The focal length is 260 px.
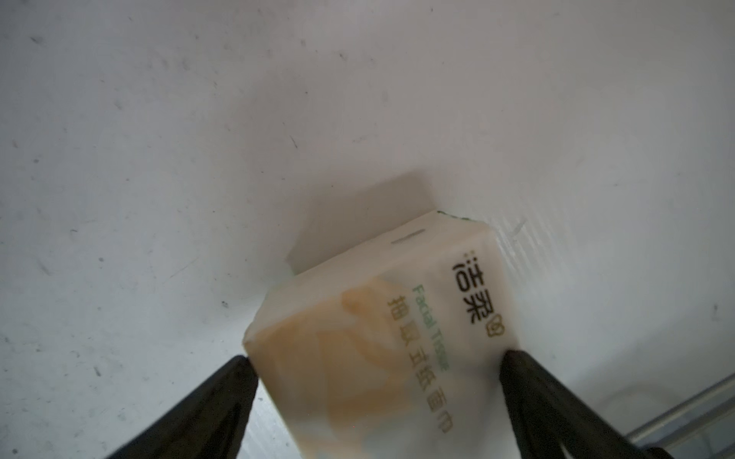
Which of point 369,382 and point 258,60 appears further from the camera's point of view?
point 258,60

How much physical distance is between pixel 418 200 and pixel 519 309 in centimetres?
8.2

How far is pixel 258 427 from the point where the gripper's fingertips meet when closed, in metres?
0.100

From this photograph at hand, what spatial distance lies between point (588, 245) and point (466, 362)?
0.107 metres

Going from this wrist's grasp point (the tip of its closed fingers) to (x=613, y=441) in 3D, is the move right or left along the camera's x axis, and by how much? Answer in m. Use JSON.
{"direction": "right", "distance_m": 0.052}

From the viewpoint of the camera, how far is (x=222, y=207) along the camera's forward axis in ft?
0.420

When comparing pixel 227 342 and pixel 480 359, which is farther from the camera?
pixel 227 342

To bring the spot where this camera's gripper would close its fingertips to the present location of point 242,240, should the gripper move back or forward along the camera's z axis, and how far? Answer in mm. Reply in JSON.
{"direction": "forward", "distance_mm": 36}

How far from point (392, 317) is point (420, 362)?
0.018 meters

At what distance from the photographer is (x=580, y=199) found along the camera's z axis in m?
0.138

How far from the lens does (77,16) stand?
4.52 inches

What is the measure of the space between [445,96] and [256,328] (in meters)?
0.126

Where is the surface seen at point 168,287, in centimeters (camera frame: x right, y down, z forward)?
(-10.4, 3.0, 13.1)

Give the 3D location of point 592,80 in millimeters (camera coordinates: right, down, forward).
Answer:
(113, -69, 131)

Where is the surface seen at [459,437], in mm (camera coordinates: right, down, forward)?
(31, 70, 91)

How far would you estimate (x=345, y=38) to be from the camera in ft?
0.402

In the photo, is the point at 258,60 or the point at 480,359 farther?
the point at 258,60

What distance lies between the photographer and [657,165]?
0.453 feet

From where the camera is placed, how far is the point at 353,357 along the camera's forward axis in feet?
0.275

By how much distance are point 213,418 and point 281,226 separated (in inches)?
3.02

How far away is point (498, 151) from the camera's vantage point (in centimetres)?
13.3

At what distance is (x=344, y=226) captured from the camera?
0.133m

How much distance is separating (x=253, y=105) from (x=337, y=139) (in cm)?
4.3

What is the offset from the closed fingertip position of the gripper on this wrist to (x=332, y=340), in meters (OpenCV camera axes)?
(-0.013, -0.016, -0.012)

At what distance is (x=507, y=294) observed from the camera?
8.7 centimetres
